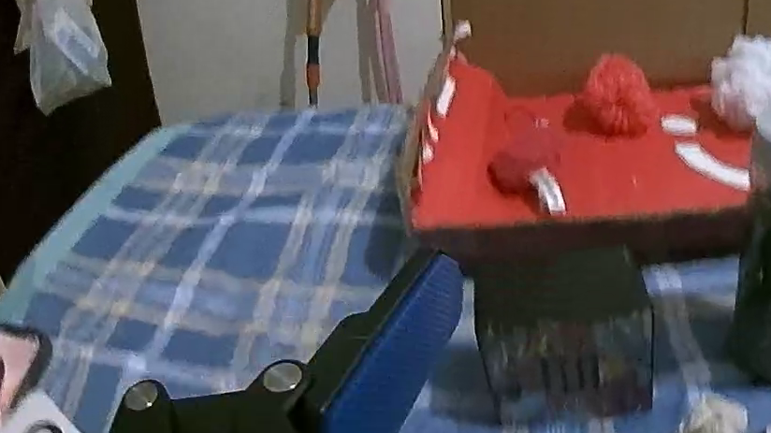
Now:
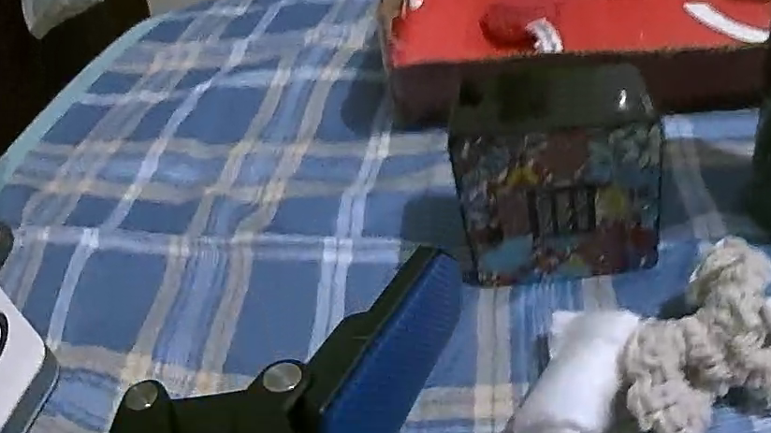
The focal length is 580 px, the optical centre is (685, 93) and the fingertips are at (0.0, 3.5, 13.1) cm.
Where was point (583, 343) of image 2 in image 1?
out of view
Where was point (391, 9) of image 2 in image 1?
[408, 173]
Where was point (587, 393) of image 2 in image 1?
out of view
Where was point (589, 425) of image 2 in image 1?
out of view
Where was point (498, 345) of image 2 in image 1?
out of view
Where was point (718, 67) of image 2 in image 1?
[703, 226]
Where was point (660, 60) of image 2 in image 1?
[651, 226]
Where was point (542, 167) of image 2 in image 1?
[553, 344]
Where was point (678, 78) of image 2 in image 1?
[669, 236]
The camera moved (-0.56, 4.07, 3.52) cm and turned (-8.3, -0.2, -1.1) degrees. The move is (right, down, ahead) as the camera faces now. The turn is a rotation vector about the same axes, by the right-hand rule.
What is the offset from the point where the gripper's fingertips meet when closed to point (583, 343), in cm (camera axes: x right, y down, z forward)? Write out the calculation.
In image 1: out of view, so can't triangulate
Depth by eye ≈ 14.8 cm
Right of the camera ≈ -2.8 cm
Down from the camera ≈ 6.9 cm
From the fingertips = (right, down, depth) - fingertips = (-2.8, 6.9, 14.8) - (0.0, 3.5, 13.1) = (-2.8, 3.4, 1.7) cm
Would closing now pinch that exact spot? no
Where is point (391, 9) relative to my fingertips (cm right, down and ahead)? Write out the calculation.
In image 1: (408, 173)
Lens distortion: too large to triangulate
Depth by eye ≈ 25.0 cm
Right of the camera ≈ -14.1 cm
Down from the camera ≈ -4.0 cm
From the fingertips = (right, down, depth) - fingertips = (-14.1, -4.0, 25.0) - (0.0, 3.5, 13.1) = (-14.1, -7.5, 11.9) cm
Would closing now pinch that exact spot? no
